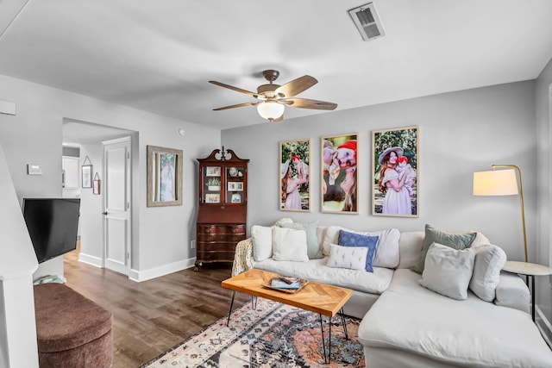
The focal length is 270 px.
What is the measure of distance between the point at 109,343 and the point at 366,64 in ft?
9.78

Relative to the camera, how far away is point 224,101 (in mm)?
3492

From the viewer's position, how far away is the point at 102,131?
13.7 feet

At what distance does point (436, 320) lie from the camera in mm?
1924

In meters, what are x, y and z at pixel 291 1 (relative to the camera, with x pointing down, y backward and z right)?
(-1.10, -1.65, 0.10)

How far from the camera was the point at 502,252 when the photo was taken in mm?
2262

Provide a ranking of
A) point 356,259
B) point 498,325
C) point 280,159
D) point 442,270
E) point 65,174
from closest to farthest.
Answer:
point 498,325
point 442,270
point 356,259
point 280,159
point 65,174

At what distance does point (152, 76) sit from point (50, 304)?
2.11 m

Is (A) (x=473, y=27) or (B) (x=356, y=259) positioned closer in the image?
(A) (x=473, y=27)

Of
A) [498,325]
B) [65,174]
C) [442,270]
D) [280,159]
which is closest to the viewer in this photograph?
[498,325]

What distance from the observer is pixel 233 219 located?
4.53 metres

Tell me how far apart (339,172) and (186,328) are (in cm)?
269

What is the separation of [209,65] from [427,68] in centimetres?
204

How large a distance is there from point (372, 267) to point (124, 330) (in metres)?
2.64

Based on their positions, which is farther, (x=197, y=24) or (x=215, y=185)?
(x=215, y=185)

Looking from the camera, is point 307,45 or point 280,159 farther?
point 280,159

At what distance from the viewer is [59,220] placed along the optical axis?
267 centimetres

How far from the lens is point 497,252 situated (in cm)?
226

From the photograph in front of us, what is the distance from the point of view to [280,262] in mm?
3414

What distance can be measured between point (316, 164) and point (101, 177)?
369 cm

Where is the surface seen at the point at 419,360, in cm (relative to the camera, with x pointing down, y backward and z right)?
(113, -174, 91)

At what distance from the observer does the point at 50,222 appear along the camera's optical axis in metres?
2.57

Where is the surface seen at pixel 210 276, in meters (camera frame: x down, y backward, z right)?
(1.40, -4.15, -1.00)
